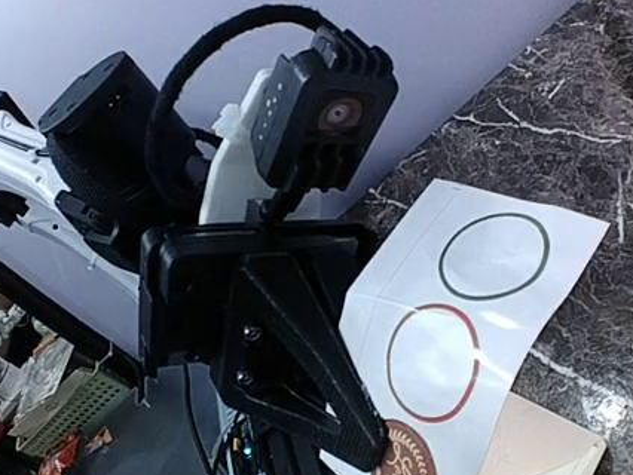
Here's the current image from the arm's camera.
[request] Tell me how far it is between the point at (33, 441) and the point at (437, 141). Report lengths in inches. Leave out the unit.
[reply] 33.2
[request] Can you measure the point at (45, 230) to the point at (592, 340) in inches? Leave out the unit.
[reply] 19.9
[request] If I drew a straight line from the point at (554, 447) to the point at (257, 230), how long would it be in inches? Leave out the unit.
[reply] 10.6
[request] What distance is the point at (437, 141) from the camera at in inches? Leave out the unit.
[reply] 26.6
[request] Which one's nearer, the point at (592, 340) or the point at (131, 425)?
[reply] point at (592, 340)
